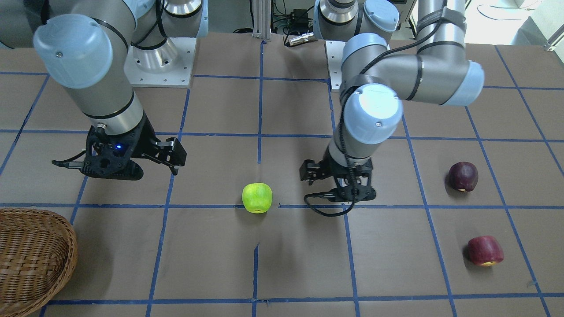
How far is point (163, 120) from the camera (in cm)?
98.3
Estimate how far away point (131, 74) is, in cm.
104.8
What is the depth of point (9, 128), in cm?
94.1
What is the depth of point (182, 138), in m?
0.952
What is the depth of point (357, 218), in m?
0.848
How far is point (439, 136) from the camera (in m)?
0.998
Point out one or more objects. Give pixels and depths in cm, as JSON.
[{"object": "dark red apple", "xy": [464, 177], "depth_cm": 85.9}, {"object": "aluminium frame post", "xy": [262, 9], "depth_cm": 109.0}, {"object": "bright red apple", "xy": [483, 251], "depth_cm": 75.5}]
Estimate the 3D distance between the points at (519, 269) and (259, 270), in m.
0.676
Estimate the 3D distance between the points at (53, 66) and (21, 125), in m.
0.810
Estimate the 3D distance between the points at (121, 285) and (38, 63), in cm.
87.8
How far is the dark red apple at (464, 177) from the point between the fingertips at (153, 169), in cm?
80.7
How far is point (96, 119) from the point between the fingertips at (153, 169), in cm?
21.3
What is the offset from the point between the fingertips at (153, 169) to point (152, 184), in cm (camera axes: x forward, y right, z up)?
24.3, -10.5, -4.9
